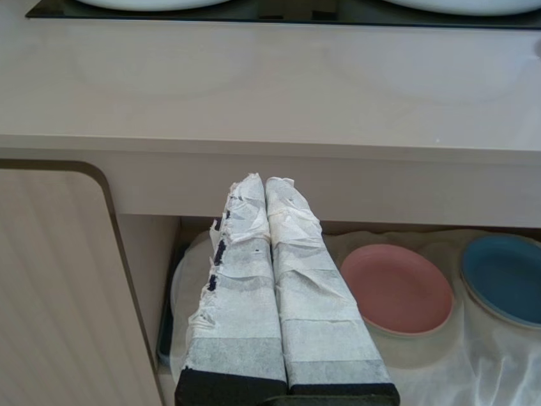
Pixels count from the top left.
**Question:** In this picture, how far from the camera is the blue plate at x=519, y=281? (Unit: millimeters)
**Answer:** about 800 mm

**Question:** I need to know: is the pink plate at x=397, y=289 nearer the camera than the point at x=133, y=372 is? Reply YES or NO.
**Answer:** NO

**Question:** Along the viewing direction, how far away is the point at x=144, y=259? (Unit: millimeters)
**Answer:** about 554 mm

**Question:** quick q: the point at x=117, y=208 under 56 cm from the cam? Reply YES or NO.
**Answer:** YES

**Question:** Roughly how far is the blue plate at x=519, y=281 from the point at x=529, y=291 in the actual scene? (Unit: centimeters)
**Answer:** about 2.4 cm

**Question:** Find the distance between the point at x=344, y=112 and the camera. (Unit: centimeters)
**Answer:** about 40.3 cm

